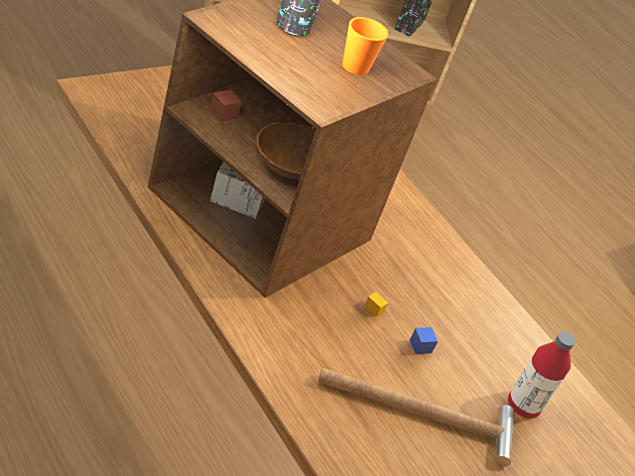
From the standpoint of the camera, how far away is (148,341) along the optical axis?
267.1 centimetres

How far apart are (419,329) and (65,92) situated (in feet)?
2.866

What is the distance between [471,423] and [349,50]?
64.6 centimetres

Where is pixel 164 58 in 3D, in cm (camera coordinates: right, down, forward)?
(-54.4, -63.9, 362.3)

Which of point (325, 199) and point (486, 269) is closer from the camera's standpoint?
point (325, 199)

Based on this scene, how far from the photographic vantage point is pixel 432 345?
5.890 ft

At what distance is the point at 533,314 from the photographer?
10.320 ft

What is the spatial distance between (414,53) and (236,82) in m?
2.135

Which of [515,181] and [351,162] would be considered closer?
[351,162]

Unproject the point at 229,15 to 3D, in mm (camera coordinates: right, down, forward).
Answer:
(-148, -374, 1716)

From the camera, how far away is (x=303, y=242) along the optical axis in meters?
1.770

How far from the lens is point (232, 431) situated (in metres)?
2.533

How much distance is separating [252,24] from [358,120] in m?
0.261

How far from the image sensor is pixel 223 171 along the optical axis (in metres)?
1.896

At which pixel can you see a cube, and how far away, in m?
(225, 105), 1.789 m

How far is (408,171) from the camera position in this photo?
3516 mm

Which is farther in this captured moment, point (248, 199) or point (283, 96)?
point (248, 199)

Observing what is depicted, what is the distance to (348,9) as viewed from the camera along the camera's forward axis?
3700 mm
